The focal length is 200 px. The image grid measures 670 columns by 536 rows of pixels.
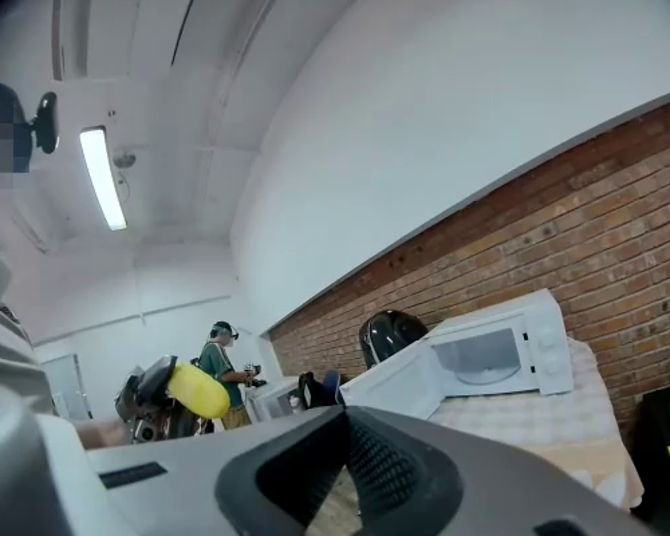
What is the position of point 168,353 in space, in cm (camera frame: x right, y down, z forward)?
(-212.1, 97.5, 201.9)

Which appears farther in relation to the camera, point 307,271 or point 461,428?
point 307,271

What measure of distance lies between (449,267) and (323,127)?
1.123 meters

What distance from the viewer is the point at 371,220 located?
99.3cm

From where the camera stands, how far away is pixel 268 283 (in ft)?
6.793

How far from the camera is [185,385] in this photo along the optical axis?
0.186 metres

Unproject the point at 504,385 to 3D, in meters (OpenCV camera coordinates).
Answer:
(0.519, 0.341, 0.432)

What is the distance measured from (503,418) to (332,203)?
124.3cm

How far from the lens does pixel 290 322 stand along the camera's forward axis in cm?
211.5

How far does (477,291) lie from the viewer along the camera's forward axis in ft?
2.439

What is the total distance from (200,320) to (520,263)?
3193 mm

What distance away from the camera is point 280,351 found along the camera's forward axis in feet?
8.128

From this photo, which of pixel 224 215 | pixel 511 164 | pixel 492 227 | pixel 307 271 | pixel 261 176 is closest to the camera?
pixel 511 164

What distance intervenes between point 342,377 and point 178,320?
227.1cm

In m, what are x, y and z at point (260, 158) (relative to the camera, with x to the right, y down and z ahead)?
(-0.755, -1.123, 1.952)

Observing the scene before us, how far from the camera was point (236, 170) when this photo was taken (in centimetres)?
210.8

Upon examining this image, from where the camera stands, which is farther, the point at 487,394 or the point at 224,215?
the point at 224,215

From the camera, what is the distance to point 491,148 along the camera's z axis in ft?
1.827

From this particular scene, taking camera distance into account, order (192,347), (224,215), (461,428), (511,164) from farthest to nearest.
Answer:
(224,215), (192,347), (511,164), (461,428)

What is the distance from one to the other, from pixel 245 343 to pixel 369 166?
2635mm

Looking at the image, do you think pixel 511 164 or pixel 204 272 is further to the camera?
pixel 204 272

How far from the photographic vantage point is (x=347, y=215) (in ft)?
3.658

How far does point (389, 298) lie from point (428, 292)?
243mm
